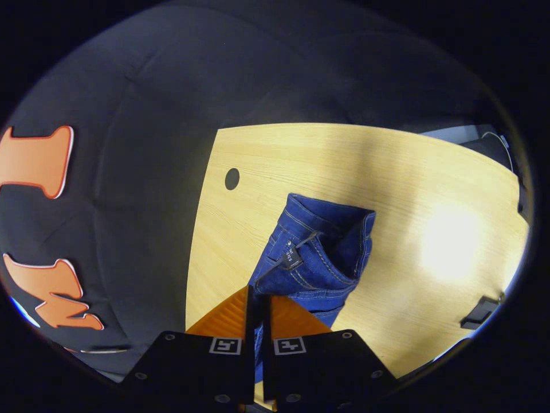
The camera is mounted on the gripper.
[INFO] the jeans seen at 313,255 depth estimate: 4.8 inches
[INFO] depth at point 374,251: 8.0 inches
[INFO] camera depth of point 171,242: 18.8 inches
